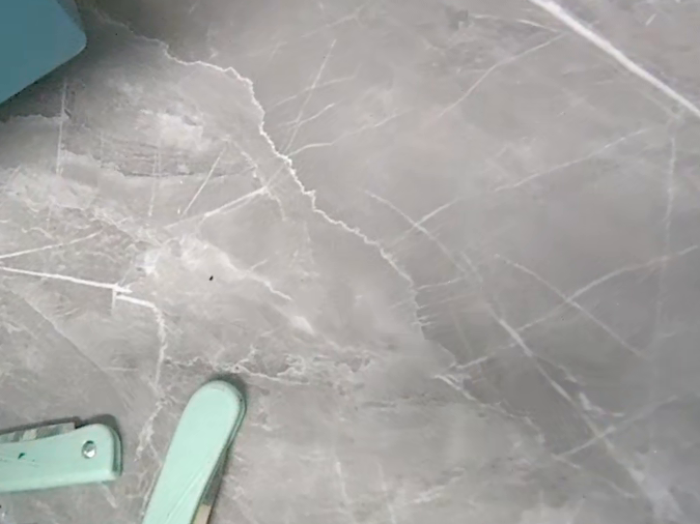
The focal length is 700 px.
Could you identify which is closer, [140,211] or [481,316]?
[481,316]

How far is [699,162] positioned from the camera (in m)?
0.271

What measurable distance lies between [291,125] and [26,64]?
113 millimetres

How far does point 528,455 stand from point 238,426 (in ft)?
0.338

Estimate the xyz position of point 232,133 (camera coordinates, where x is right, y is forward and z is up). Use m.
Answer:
(-0.054, 0.311, 0.053)

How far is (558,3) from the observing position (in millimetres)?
302

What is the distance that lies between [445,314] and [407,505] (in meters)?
0.066

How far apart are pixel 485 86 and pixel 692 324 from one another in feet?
0.361

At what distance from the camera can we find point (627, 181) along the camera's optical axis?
10.73 inches

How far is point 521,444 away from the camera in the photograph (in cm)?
24.8

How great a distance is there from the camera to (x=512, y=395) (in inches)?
9.98

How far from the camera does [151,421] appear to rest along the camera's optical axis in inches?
10.71

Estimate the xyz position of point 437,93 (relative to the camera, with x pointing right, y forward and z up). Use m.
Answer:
(0.031, 0.298, 0.061)

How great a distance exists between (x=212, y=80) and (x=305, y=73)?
44 mm

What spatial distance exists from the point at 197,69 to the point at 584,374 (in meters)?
0.204

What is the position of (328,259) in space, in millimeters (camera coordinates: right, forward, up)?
(-11, 283, 0)

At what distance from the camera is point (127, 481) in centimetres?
26.5

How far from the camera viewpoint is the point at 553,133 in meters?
0.284

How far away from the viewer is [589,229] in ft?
0.882

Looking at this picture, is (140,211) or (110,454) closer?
(110,454)
